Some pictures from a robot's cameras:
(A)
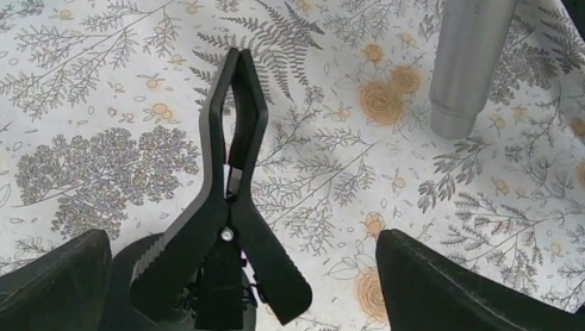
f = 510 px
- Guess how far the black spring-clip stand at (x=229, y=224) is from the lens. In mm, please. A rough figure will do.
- 141mm
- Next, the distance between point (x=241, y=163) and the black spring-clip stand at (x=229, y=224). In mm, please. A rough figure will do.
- 17mm
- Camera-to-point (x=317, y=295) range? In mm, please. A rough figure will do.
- 373mm
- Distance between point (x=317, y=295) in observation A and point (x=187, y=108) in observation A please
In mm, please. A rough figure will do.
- 177mm
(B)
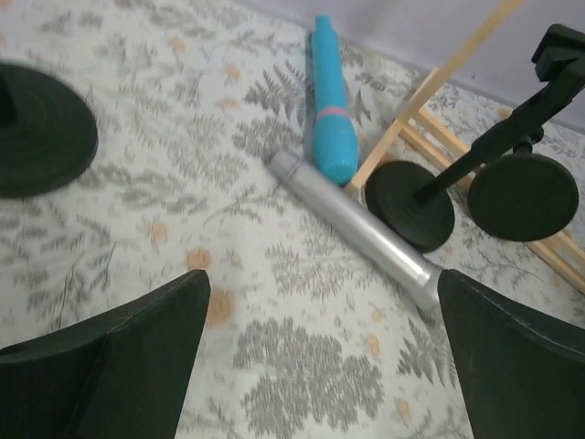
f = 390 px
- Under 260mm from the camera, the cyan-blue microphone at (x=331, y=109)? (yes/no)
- no
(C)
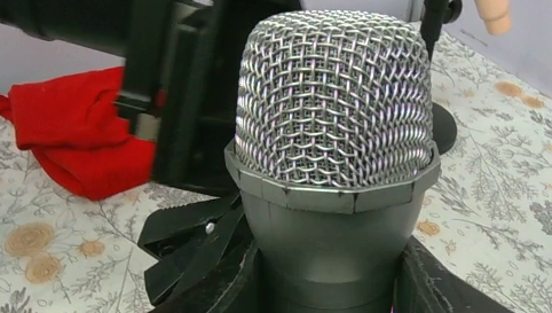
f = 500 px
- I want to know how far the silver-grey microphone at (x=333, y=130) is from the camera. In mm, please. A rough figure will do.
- 95mm
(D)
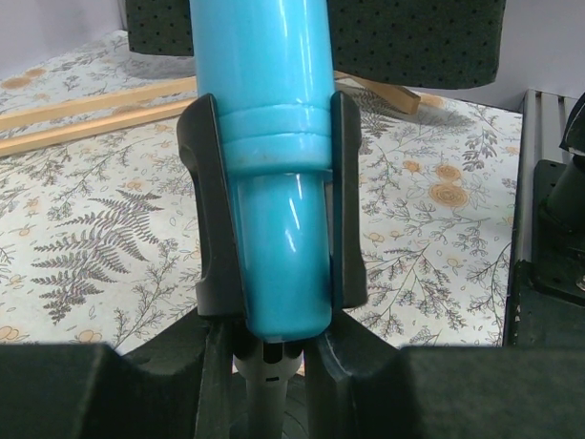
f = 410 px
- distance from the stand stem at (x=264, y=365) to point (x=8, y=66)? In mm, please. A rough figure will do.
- 718mm
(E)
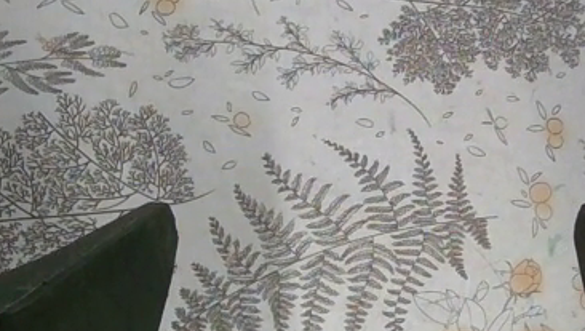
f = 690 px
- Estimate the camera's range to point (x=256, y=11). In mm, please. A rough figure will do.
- 327mm
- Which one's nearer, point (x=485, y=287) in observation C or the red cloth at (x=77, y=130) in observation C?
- point (x=485, y=287) in observation C
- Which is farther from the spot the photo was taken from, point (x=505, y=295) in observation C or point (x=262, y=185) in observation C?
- point (x=505, y=295) in observation C
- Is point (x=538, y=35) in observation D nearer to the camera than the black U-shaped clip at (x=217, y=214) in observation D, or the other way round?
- the black U-shaped clip at (x=217, y=214) in observation D
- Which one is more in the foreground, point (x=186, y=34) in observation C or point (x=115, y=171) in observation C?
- point (x=186, y=34) in observation C
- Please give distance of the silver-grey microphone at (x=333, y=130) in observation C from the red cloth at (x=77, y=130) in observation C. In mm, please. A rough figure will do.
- 474mm
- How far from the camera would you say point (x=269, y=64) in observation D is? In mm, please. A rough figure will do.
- 94mm
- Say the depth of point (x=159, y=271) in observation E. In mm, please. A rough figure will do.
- 142mm
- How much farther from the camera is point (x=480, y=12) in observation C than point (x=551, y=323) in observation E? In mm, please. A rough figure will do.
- 151mm
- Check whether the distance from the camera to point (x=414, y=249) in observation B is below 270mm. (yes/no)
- no
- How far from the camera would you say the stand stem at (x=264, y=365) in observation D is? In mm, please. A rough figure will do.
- 112mm
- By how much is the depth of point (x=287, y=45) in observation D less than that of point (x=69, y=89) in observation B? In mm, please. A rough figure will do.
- 226mm
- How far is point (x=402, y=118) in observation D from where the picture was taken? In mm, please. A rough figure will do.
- 546mm
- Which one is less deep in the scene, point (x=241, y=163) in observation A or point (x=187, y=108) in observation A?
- point (x=241, y=163) in observation A
